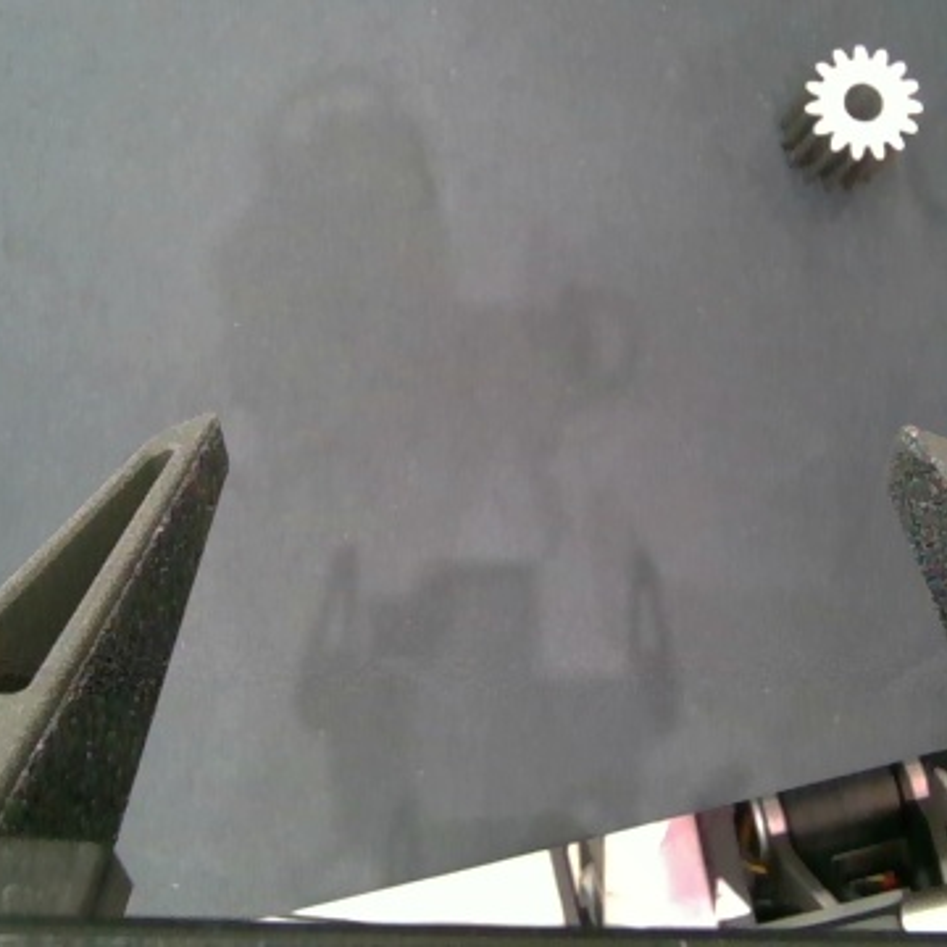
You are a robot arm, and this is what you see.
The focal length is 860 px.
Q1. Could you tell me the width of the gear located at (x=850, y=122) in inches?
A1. Maybe 1.6 inches.

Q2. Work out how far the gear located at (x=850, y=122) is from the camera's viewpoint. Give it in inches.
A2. Approximately 12.0 inches.

